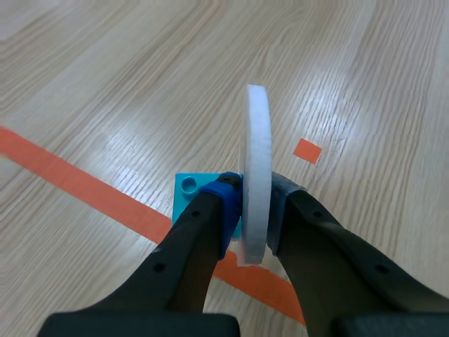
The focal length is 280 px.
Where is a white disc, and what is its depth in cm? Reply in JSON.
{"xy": [257, 151], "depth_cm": 9.3}
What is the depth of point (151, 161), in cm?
23.4
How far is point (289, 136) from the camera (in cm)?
25.1
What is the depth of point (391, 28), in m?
0.327
